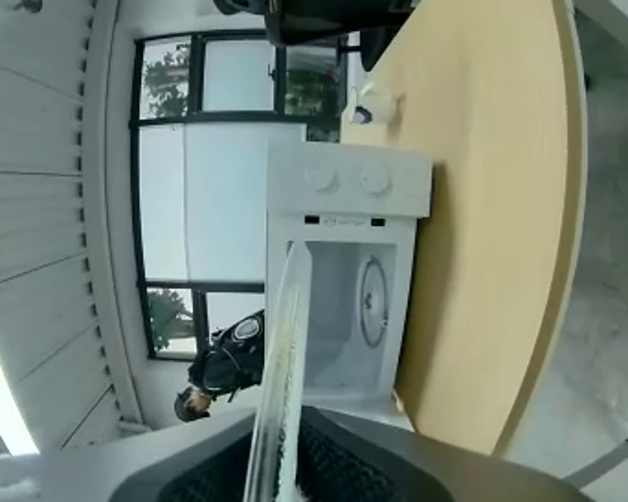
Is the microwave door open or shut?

Open

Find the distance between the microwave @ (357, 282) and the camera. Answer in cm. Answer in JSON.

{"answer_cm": 66.4}

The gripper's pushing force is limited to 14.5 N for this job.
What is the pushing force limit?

14.5 N

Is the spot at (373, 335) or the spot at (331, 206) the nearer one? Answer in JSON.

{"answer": "spot at (331, 206)"}

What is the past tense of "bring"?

Brought

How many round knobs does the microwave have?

The microwave has two round knobs.

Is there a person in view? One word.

Yes

